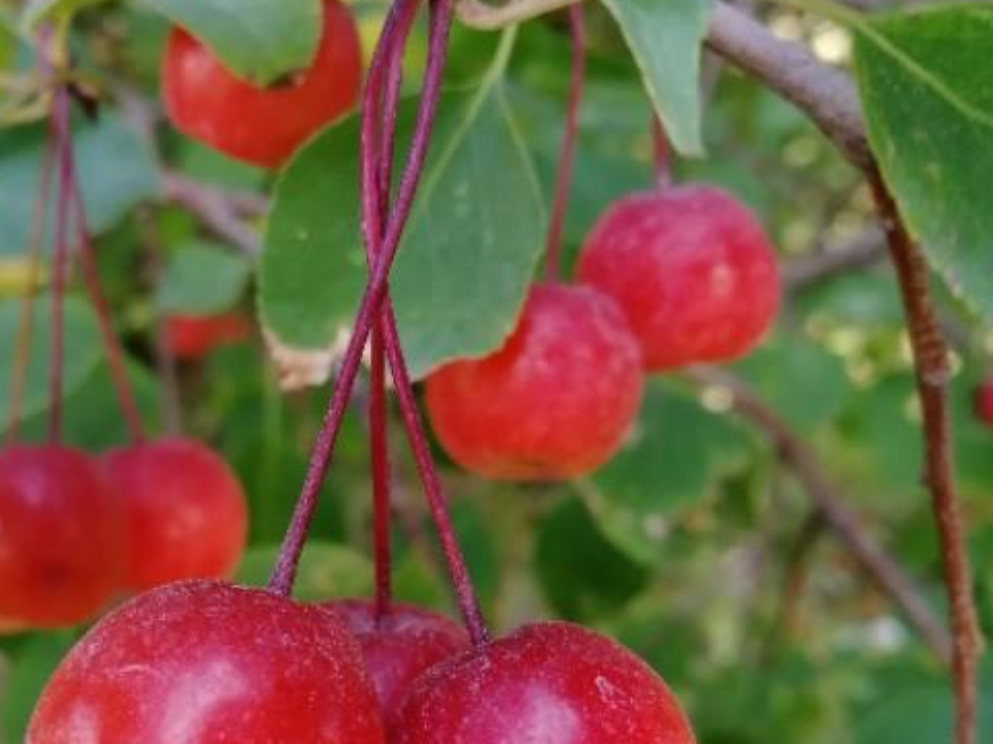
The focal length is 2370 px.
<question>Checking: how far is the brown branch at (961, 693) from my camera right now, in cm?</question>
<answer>17.6 centimetres.</answer>
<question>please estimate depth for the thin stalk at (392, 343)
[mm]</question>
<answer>148 millimetres.</answer>
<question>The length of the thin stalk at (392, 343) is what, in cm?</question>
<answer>4.0 centimetres.</answer>
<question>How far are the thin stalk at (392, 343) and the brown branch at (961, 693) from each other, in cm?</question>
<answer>5.6 centimetres.</answer>
